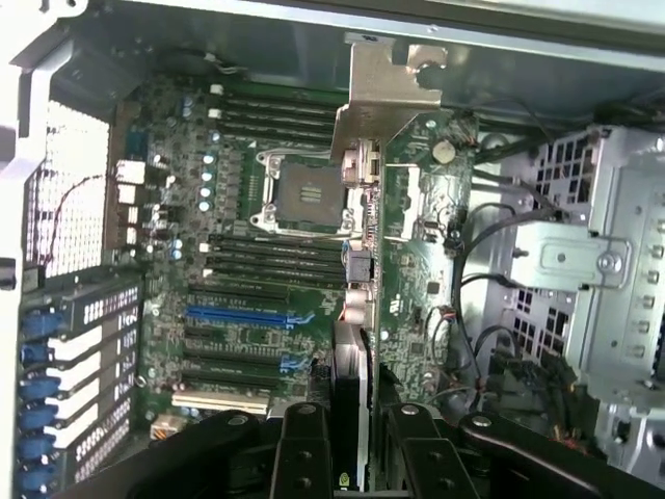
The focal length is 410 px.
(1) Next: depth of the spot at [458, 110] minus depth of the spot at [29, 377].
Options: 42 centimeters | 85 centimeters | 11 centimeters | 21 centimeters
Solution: 11 centimeters
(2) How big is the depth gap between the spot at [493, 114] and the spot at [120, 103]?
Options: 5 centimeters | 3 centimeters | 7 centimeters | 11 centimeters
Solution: 5 centimeters
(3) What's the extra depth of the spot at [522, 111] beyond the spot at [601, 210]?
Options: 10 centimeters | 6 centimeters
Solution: 6 centimeters
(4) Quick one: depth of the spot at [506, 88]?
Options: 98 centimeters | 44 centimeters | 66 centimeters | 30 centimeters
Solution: 30 centimeters
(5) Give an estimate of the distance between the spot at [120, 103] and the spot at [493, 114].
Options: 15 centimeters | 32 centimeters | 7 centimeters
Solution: 32 centimeters
